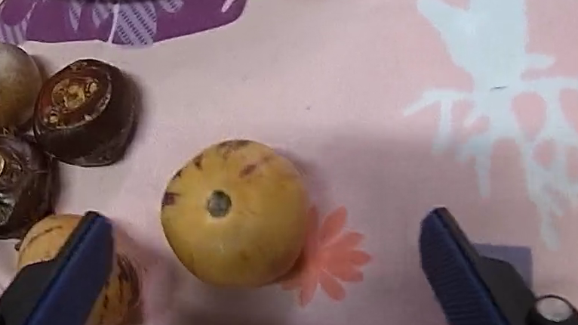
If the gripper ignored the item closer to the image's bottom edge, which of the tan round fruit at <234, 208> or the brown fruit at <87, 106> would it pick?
The brown fruit.
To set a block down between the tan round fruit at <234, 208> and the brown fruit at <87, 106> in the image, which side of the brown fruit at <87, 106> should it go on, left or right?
Right.
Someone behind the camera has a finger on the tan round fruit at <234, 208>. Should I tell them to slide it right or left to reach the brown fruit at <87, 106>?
Left.
